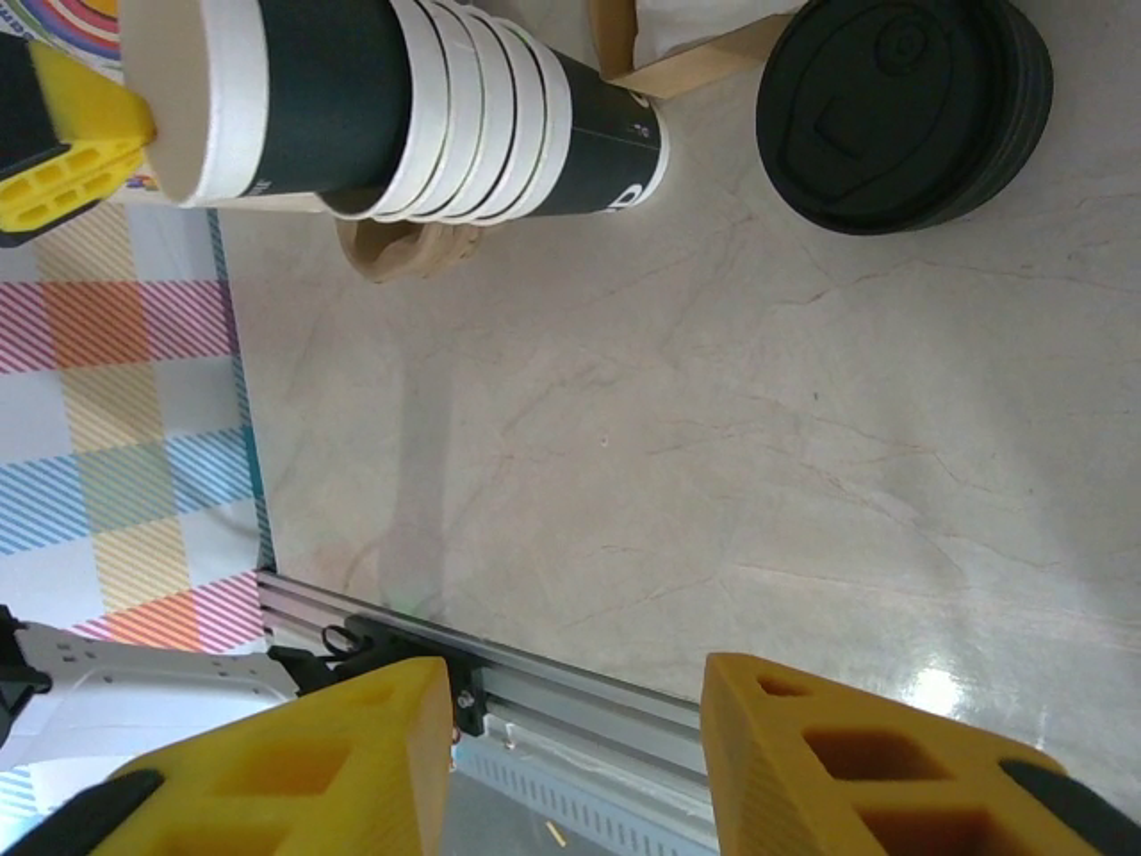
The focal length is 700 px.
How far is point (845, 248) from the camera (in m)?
0.325
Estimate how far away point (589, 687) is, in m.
0.492
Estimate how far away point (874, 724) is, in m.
0.070
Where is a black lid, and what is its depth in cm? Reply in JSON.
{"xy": [885, 97], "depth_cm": 23.2}
